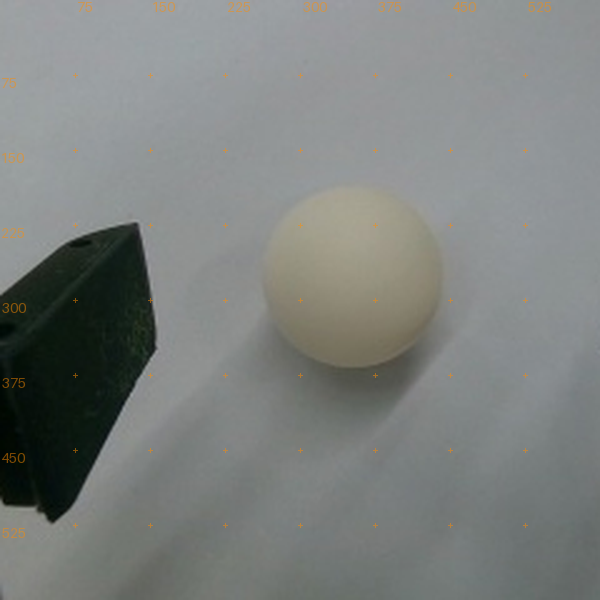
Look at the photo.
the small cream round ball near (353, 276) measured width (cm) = 3.8
